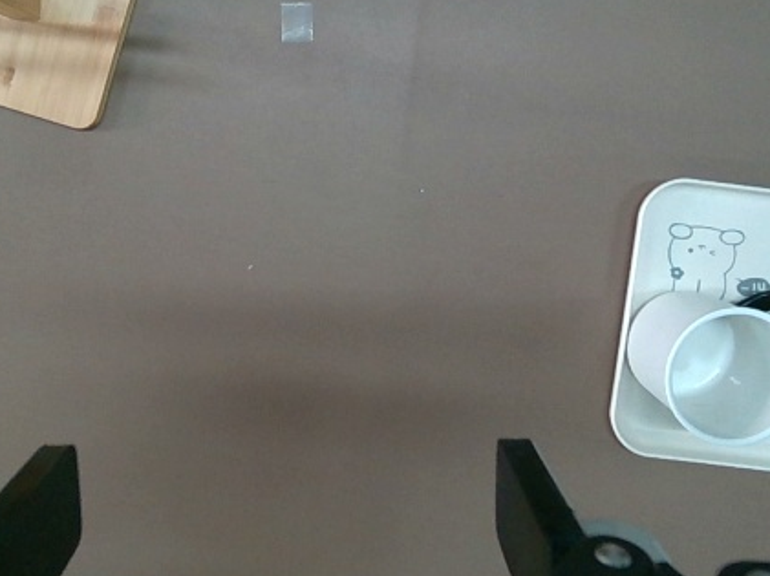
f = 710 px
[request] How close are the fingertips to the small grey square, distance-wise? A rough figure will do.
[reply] 430 millimetres.
